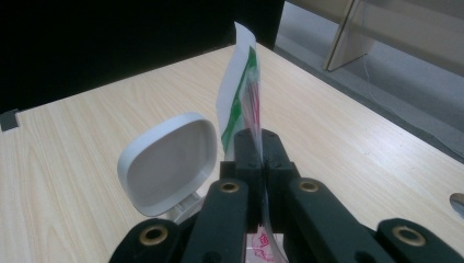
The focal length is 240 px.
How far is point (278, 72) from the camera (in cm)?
52.5
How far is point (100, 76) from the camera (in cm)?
57.9
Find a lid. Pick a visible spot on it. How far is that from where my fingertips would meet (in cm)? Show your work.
Where the fingertips would meet: pixel (250, 145), depth ~ 11.2 cm
Lid: pixel (166, 161), depth ~ 16.3 cm
Forward = object depth - fingertip depth = 16.3 - 11.2 = 5.1 cm
Right of the fingertips ~ -5.3 cm
Down from the fingertips ~ 1.4 cm
Total distance = sqrt(forward**2 + right**2 + down**2) = sqrt(5.1**2 + (-5.3)**2 + 1.4**2) = 7.5 cm
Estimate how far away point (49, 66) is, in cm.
49.6
